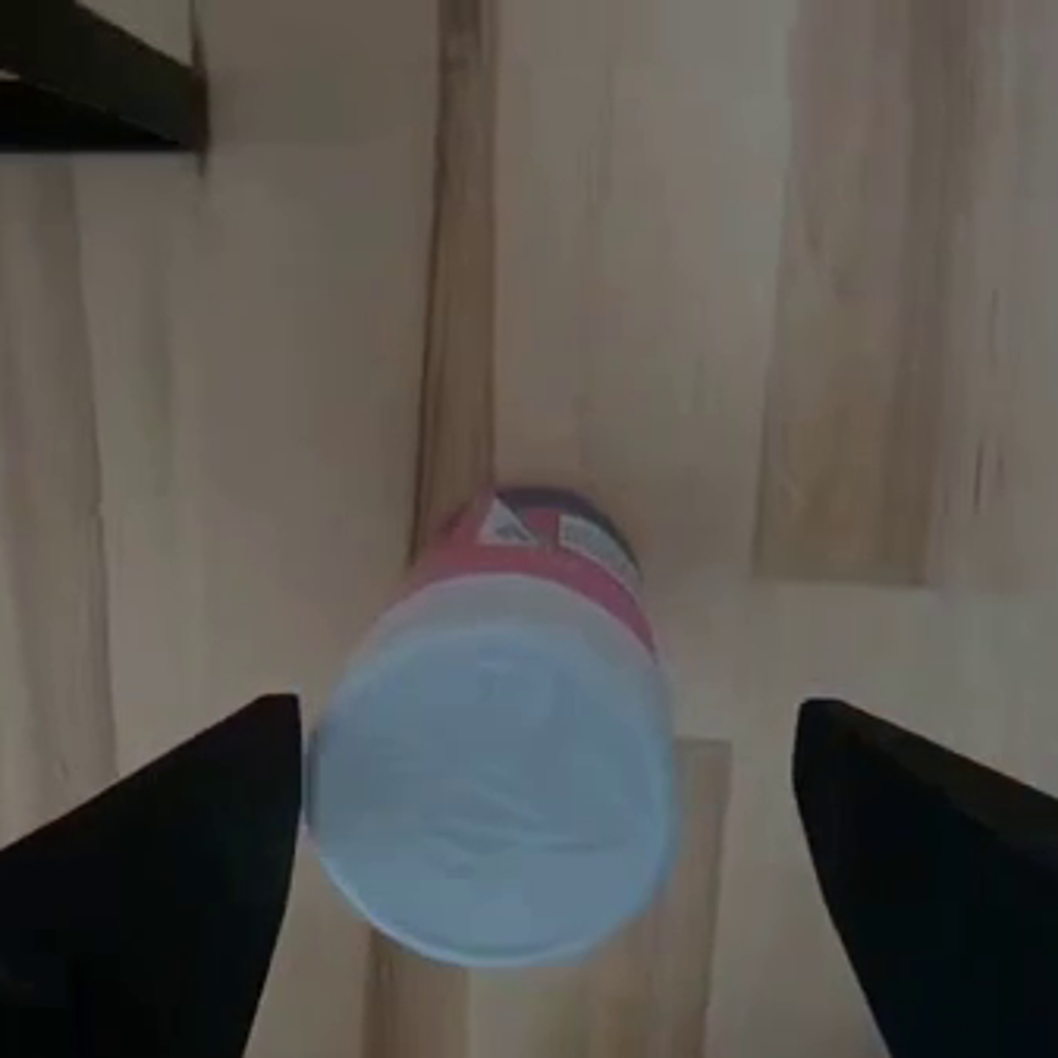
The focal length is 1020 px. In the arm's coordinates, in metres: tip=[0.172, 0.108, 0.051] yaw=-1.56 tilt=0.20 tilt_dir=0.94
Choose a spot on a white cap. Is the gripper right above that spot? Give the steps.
White cap: pixel (494, 764)
Spot straight below the gripper: (571, 751)
Error right in the picture ≈ -0.007 m
Error up in the picture ≈ 0.004 m
Picture right, in the arm's axes = (cos(yaw), sin(yaw)) = (cos(-1.56), sin(-1.56)) = (0.011, -1.000)
Picture up, in the arm's axes = (-sin(yaw), cos(yaw)) = (1.000, 0.011)
Move = error right × picture right + error up × picture up = -0.007 × (0.011, -1.000) + 0.004 × (1.000, 0.011) = (0.004, 0.007) m
Goal = tip + move = (0.172, 0.108) + (0.004, 0.007) = (0.176, 0.115) m
Length of the move = √(0.004² + 0.007²) = 0.008 m
Lined up (within 0.02 m)? 0.008 < 0.02, so yes
